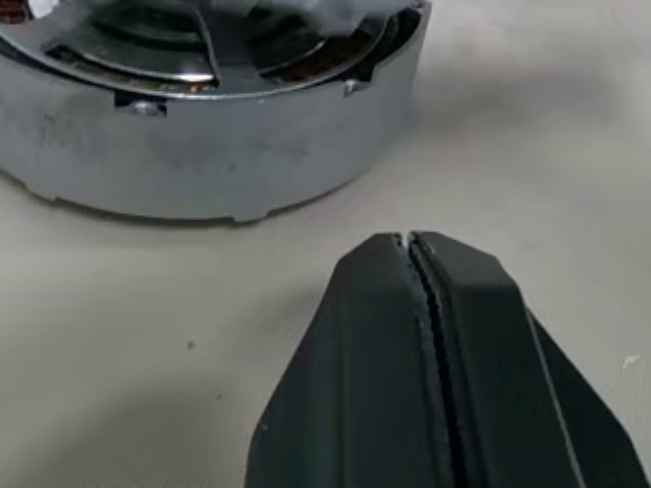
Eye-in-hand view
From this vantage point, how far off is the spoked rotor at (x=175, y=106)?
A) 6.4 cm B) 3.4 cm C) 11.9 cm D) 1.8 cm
C)
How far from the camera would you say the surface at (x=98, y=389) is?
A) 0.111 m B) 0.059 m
A)
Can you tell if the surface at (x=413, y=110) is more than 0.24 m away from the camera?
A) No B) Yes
A)
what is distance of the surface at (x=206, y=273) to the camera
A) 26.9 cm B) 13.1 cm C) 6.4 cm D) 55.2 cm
B)
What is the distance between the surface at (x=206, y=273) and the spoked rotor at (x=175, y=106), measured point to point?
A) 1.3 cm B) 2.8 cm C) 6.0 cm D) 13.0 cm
B)
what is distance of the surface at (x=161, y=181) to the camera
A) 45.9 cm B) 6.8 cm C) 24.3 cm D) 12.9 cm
D)
